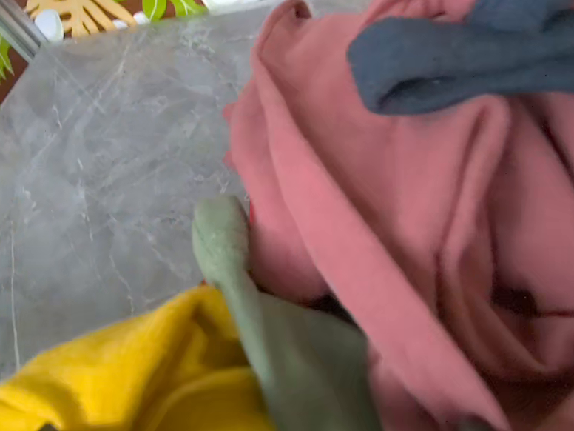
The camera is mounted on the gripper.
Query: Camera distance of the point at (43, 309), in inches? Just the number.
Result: 17.8
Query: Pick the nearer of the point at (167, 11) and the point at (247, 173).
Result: point at (247, 173)
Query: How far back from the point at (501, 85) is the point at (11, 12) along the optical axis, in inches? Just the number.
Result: 25.1
